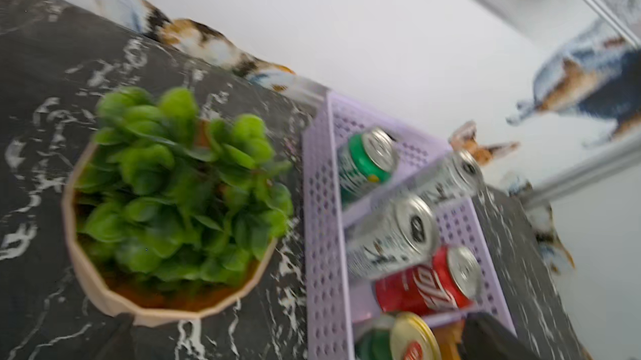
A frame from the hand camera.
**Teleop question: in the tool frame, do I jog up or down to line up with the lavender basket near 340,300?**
Down.

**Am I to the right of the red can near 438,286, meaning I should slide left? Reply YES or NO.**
NO.

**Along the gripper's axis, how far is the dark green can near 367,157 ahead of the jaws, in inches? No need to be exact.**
10 inches.

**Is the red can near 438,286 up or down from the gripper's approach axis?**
Down.

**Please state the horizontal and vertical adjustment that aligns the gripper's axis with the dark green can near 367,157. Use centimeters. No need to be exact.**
Right 7 centimeters, then down 10 centimeters.

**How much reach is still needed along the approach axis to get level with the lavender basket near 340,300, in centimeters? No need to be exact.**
15 centimeters.

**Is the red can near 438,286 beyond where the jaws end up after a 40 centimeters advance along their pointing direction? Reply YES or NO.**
NO.

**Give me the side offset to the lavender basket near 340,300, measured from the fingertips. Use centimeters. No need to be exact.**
Right 3 centimeters.

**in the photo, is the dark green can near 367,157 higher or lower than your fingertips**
Higher.

